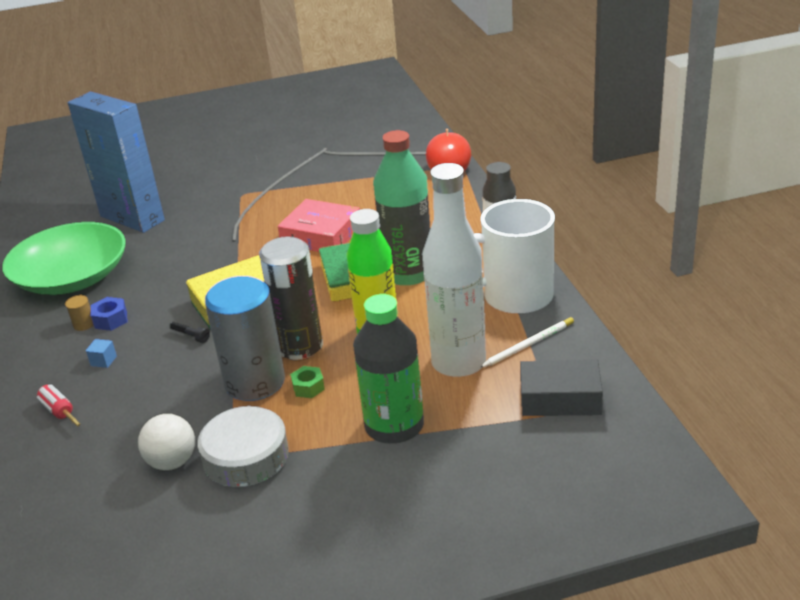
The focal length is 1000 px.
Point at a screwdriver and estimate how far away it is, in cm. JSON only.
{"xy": [56, 403], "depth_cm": 106.1}
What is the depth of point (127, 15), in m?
4.965
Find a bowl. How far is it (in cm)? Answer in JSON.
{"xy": [65, 258], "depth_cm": 134.0}
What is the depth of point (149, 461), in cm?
96.9
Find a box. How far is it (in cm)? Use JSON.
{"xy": [560, 388], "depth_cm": 99.7}
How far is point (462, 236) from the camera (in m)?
0.991
